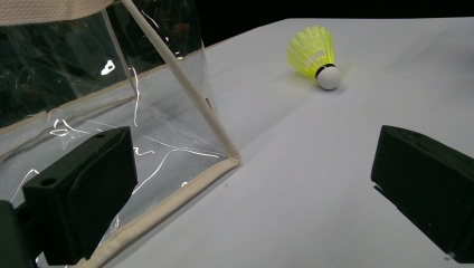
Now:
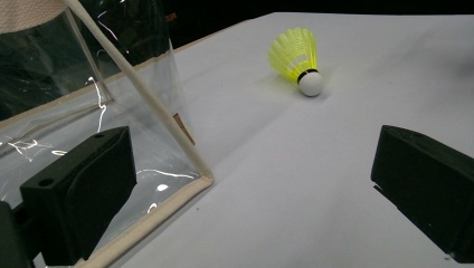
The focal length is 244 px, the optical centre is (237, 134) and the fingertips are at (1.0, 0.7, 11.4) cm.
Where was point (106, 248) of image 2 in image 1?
[138, 220]
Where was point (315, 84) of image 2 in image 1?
[333, 78]
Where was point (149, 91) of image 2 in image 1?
[188, 78]
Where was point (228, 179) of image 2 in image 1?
[252, 161]
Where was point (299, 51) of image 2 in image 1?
[316, 48]
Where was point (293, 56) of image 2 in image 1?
[311, 52]
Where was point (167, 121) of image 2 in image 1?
[200, 102]
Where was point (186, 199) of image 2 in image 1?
[215, 176]
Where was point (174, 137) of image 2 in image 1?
[206, 119]
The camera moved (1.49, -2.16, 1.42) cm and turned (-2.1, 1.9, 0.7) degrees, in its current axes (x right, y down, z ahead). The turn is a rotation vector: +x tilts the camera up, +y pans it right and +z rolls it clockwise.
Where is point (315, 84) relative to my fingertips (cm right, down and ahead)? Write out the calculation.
Match in image 1: (333, 78)
Lens distortion: small
Corrected for the turn = (333, 78) rotated by (2.1, -1.9, -0.7) degrees = (324, 68)
Disparity in y = 68 - 84 = -16 px
Pixels from centre = 68 - 134 = -66 px
Depth = (focal length × move down - pixels from centre × move ahead) / disparity = (244 × (-2.16) - (-66) × 1.42) / (-16) = (-527.04 - (-93.72)) / (-16) = -433.32 / (-16) = 27.1 cm
Right of the camera = (x - centre x) × depth / focal length = (315 - 237) × 27.1 / 244 = 8.7 cm
Down from the camera = (y - centre y) × depth / focal length = (84 - 134) × 27.1 / 244 = -5.6 cm
From the fingertips = (right, down, depth) - fingertips = (8.7, -5.6, 27.1) - (1.0, 0.7, 11.4) = (7.7, -6.3, 15.7) cm
Is that point where the fingertips would close? no
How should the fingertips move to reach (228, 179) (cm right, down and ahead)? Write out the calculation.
Match in image 1: (252, 161)
Lens distortion: small
Corrected for the turn = (252, 161) rotated by (2.1, -1.9, -0.7) degrees = (244, 152)
Disparity in y = 152 - 179 = -27 px
Pixels from centre = 152 - 134 = 18 px
Depth = (focal length × move down - pixels from centre × move ahead) / disparity = (244 × (-2.16) - 18 × 1.42) / (-27) = (-527.04 - 25.56) / (-27) = -552.6 / (-27) = 20.5 cm
Right of the camera = (x - centre x) × depth / focal length = (228 - 237) × 20.5 / 244 = -0.8 cm
Down from the camera = (y - centre y) × depth / focal length = (179 - 134) × 20.5 / 244 = 3.8 cm
From the fingertips = (right, down, depth) - fingertips = (-0.8, 3.8, 20.5) - (1.0, 0.7, 11.4) = (-1.8, 3.1, 9.1) cm
Is that point where the fingertips would close? no
